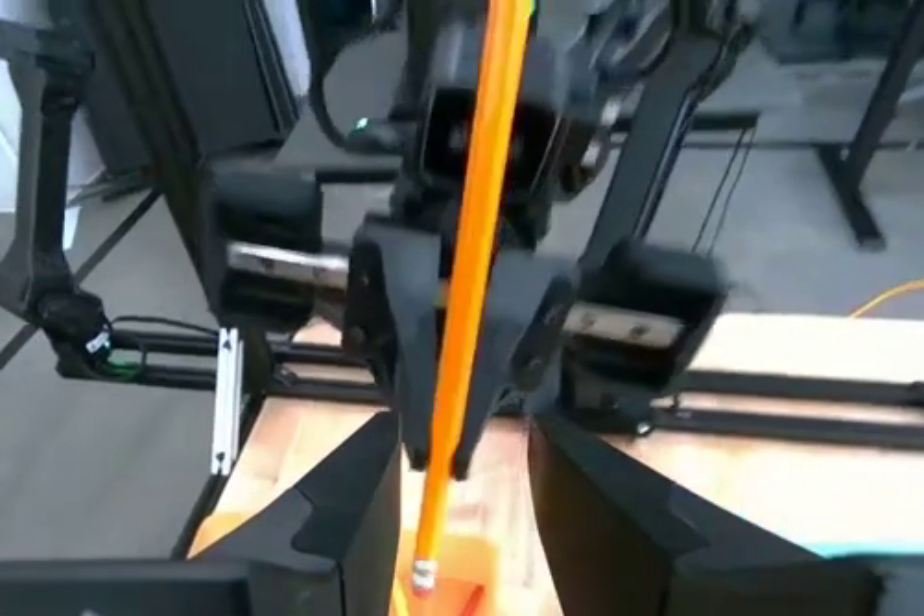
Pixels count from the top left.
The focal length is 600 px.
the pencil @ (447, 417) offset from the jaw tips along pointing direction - 2 inches
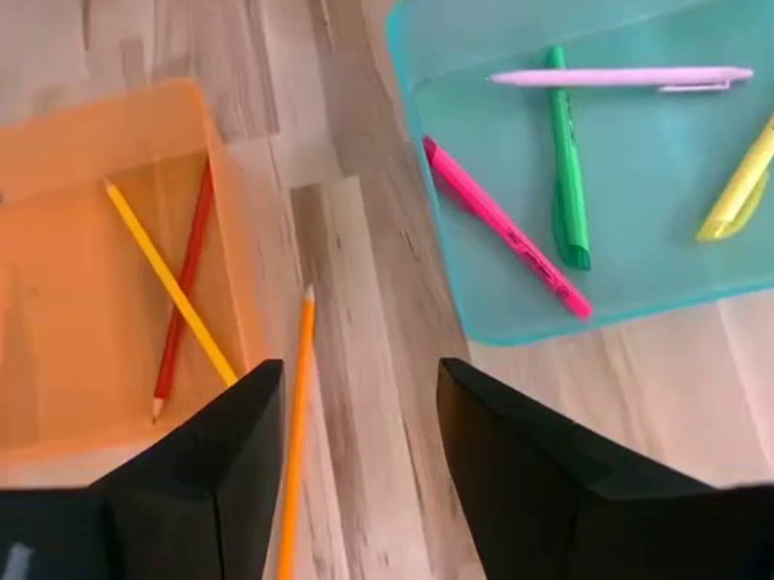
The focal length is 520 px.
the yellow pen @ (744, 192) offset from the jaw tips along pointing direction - 7 inches
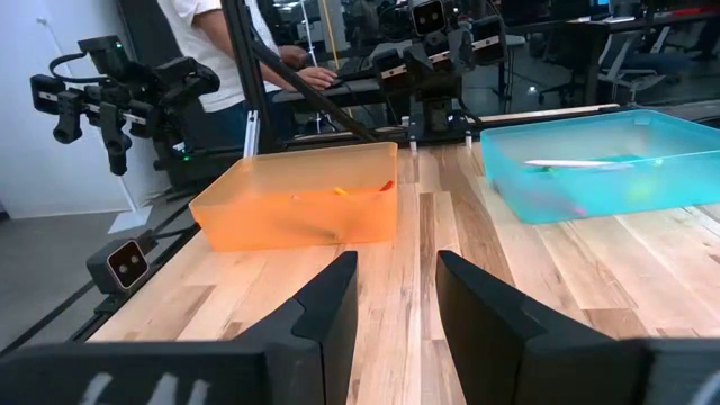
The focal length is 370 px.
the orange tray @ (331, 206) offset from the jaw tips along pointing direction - 11 inches
